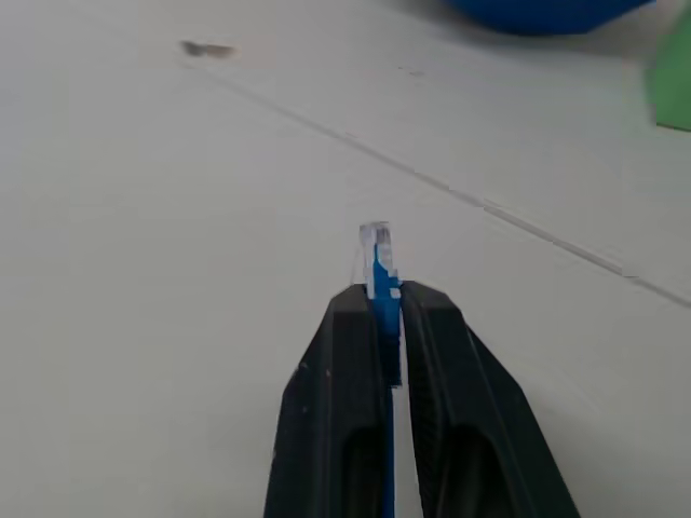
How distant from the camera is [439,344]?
0.070m

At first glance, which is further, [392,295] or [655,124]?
[655,124]

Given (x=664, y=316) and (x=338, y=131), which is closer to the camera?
(x=664, y=316)

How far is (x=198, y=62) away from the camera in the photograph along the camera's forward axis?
0.899 feet

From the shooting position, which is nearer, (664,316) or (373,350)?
(373,350)

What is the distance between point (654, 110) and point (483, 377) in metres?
0.274

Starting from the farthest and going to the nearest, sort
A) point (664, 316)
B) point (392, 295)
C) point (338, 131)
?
point (338, 131) → point (664, 316) → point (392, 295)

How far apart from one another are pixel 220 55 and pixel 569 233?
0.775 ft

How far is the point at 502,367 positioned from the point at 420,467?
0.023 m

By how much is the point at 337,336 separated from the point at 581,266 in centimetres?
15.3

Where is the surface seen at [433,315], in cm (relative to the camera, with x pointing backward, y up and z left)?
(-7.6, -1.0, -1.7)

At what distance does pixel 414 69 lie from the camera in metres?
0.274

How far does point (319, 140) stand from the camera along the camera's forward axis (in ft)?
0.739

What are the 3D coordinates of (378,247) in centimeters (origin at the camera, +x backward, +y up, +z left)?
(-10.5, 0.3, -0.9)

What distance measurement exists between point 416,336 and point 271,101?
20.8 centimetres

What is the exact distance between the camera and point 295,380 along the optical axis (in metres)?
0.067

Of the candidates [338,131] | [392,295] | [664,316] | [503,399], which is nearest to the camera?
[503,399]

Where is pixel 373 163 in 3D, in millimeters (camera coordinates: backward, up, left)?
(-215, 48, -17)

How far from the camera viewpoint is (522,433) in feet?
0.196

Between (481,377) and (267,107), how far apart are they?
216 mm

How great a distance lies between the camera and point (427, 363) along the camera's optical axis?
68mm

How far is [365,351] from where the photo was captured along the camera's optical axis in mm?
68

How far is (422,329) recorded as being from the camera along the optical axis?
2.88 inches
